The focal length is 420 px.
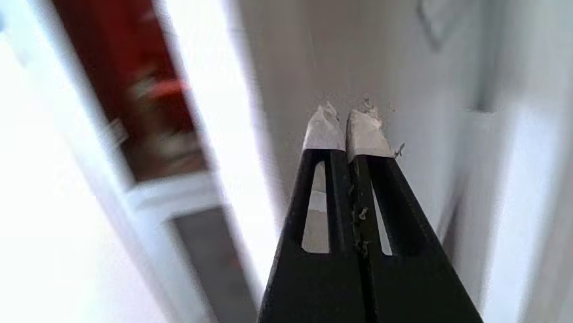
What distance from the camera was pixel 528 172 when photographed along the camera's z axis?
68.4cm

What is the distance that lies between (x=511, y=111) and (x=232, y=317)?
2.258ft

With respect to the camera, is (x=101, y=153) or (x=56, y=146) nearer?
(x=101, y=153)

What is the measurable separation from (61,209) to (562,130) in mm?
993

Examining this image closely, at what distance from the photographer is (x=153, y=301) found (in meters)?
1.202

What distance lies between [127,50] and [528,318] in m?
0.872

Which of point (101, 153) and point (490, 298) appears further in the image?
point (490, 298)

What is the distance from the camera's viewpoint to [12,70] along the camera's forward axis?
31.28 inches

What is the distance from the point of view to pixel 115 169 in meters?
0.689

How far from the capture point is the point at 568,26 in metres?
0.513

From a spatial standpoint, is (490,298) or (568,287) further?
(490,298)

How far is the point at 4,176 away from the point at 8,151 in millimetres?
68

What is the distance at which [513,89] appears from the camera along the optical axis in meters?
0.650

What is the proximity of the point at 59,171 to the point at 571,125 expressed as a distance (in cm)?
94.9

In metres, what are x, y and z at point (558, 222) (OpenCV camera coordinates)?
(0.429, 0.096, 0.651)

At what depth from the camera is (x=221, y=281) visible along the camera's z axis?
0.867m

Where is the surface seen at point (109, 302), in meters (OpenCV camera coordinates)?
(-0.474, 0.377, 1.181)

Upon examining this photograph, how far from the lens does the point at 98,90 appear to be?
25.48 inches

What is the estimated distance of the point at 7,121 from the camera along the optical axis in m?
0.853

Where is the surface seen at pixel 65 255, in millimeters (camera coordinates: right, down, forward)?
(-533, 227, 1066)

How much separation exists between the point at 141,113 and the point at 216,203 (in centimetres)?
19.6
